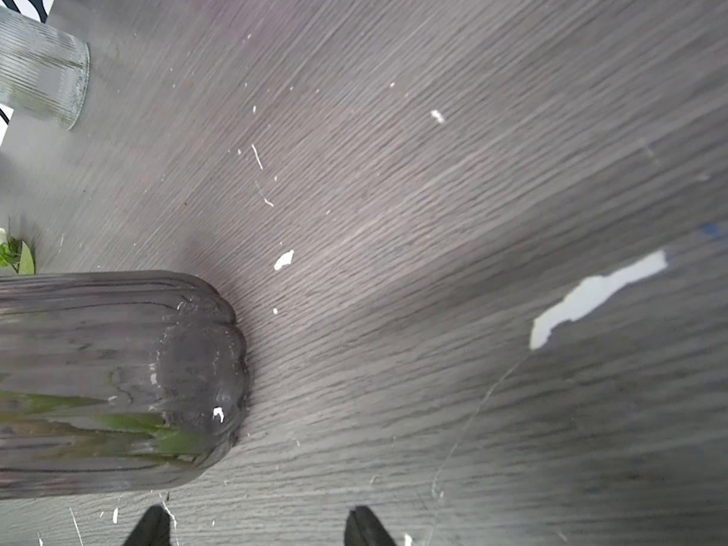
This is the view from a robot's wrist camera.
The surface at (66, 404) appears at a camera distance of 0.13 metres.
The surface at (640, 8) appears at a camera distance of 0.12 metres.
The surface at (452, 268) appears at a camera distance of 0.14 metres.
The surface at (512, 438) appears at a camera distance of 0.12 metres.
The surface at (575, 423) appears at a camera distance of 0.12 metres.
The surface at (190, 281) appears at a camera distance of 0.18 metres.
Looking through the camera, the surface at (634, 407) is about 0.11 metres away.
